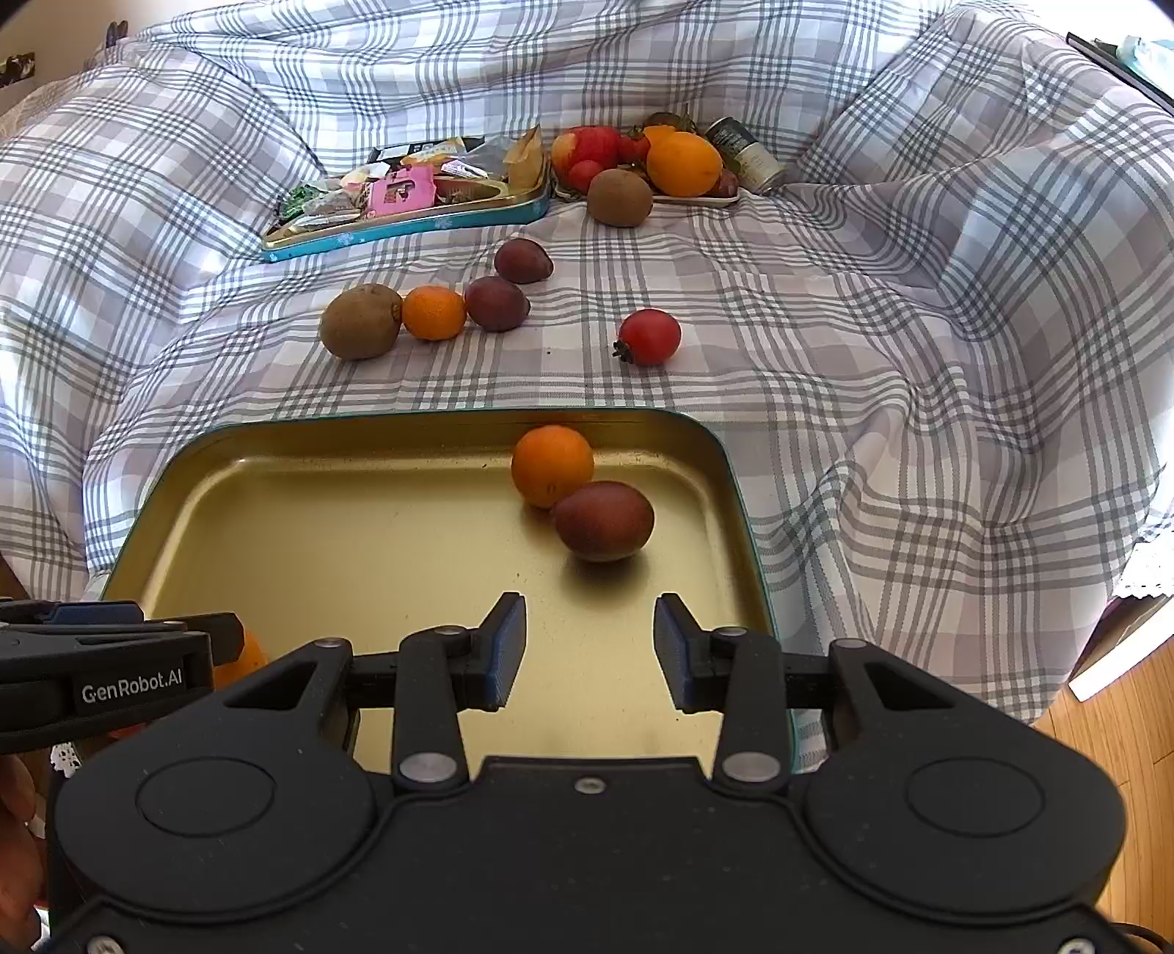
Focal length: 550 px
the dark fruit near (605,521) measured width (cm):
3.9
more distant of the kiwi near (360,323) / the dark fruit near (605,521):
kiwi
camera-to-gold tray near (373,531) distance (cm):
25.8
